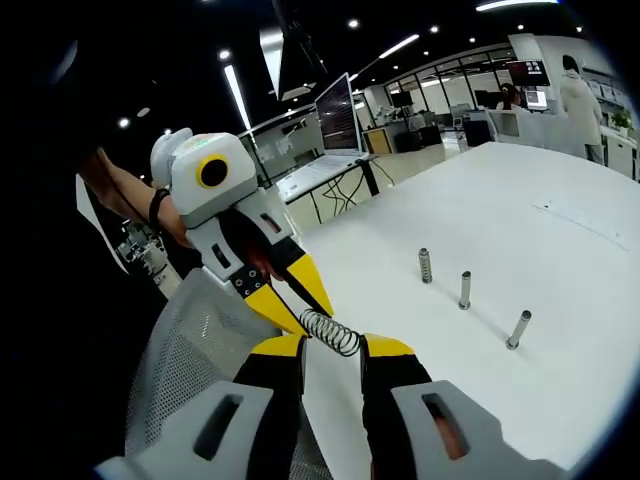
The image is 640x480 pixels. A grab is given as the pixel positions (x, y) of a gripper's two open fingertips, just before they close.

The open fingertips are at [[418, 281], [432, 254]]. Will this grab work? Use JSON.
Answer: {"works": true}

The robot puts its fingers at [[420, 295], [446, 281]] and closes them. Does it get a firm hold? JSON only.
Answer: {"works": false, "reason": "misses"}

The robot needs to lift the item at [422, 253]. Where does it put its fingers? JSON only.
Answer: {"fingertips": [[414, 269], [437, 265]]}

